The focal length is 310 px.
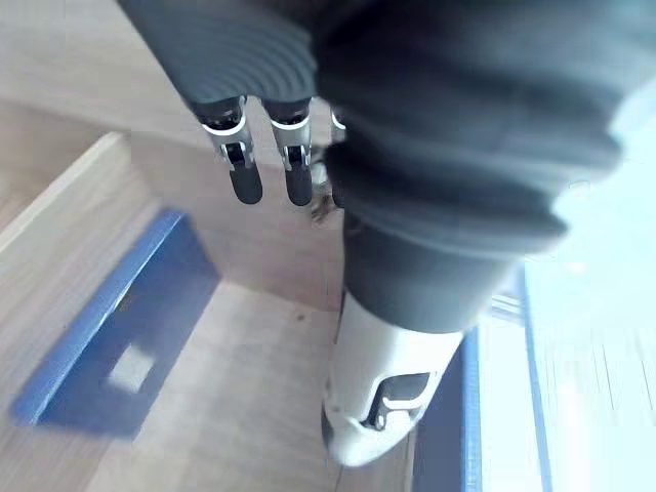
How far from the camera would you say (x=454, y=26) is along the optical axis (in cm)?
4.4

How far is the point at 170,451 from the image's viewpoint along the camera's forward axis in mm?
476

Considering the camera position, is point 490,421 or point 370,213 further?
point 490,421

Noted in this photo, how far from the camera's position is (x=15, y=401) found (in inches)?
12.10

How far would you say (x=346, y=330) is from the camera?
91 mm

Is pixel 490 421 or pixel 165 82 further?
pixel 165 82

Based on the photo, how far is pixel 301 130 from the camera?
0.139 meters

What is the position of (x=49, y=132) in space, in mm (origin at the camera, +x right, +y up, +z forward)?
(-340, 144, 367)

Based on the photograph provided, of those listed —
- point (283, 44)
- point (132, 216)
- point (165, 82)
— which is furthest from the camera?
point (132, 216)

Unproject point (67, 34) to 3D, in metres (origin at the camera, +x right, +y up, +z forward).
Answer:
(-0.244, 0.199, 0.278)

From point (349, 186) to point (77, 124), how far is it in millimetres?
423

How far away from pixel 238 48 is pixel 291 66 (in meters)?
0.011

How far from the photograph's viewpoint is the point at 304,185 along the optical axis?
0.549 ft

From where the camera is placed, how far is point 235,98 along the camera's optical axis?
0.103 metres

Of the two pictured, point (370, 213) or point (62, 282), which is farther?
point (62, 282)

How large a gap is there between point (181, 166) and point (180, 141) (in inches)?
1.41

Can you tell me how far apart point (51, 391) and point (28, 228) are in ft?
0.544

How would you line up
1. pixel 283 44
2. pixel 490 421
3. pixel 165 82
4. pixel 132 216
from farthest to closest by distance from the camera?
1. pixel 132 216
2. pixel 165 82
3. pixel 490 421
4. pixel 283 44

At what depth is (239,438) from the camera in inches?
19.34

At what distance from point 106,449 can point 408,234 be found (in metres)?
0.610

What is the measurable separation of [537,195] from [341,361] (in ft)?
0.236

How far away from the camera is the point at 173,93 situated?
0.961ft

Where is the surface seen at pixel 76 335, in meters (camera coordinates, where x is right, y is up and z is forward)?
(-0.291, -0.091, 0.348)
